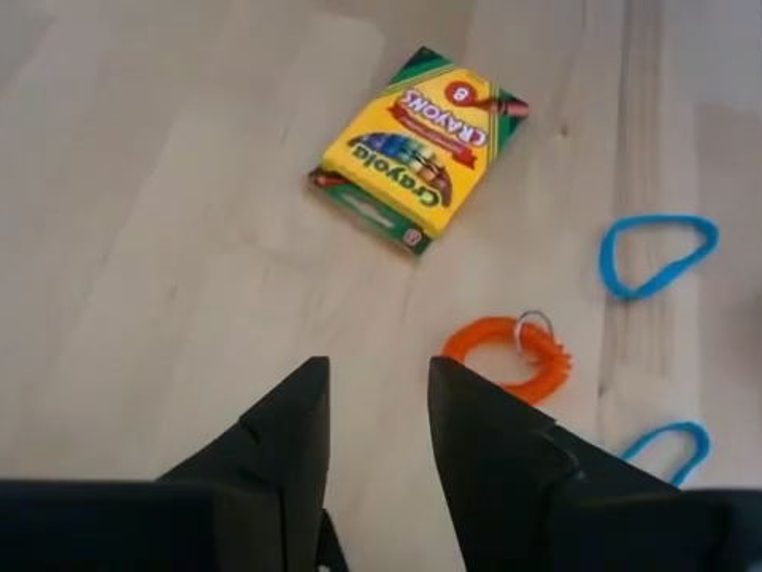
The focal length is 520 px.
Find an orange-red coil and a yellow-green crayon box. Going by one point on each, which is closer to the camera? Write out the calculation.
Orange-red coil: at (507, 353), depth ~ 23.6 cm
Yellow-green crayon box: at (418, 146), depth ~ 26.4 cm
Comparison: 23.6 < 26.4
Answer: orange-red coil
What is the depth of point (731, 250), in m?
0.267
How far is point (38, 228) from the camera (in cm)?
24.5
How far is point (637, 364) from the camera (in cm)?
23.9
